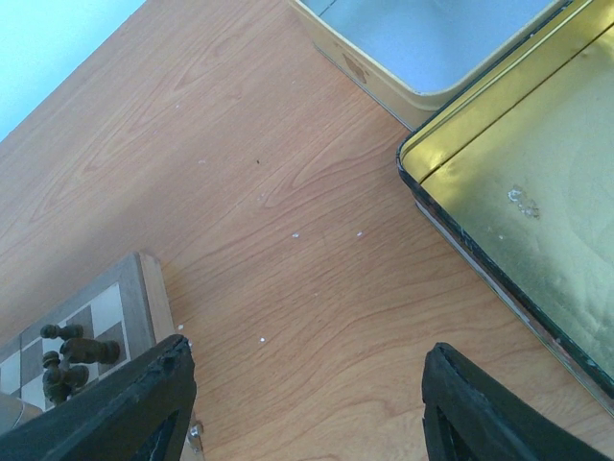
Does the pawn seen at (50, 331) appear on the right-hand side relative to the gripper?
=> nope
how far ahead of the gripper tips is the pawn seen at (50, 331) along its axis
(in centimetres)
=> 14.0 centimetres
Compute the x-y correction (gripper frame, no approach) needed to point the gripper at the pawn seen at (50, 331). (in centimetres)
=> left: 19.7 centimetres; down: 12.6 centimetres
